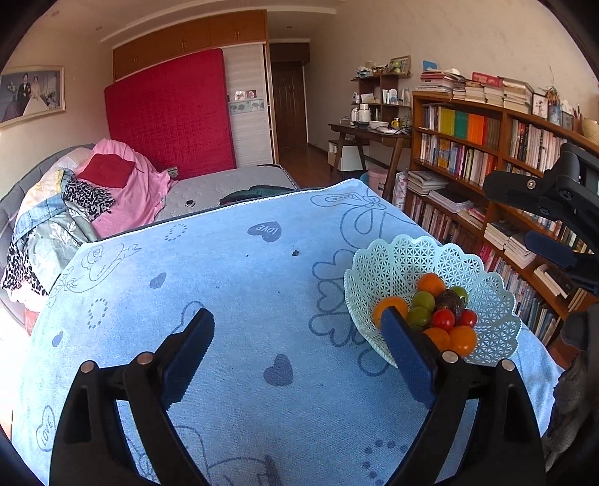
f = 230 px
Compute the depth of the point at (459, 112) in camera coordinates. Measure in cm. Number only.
104.2
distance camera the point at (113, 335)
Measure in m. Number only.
0.229
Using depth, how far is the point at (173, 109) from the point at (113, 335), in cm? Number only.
308.4
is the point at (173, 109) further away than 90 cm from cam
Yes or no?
yes
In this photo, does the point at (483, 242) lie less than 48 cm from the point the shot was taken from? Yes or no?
no
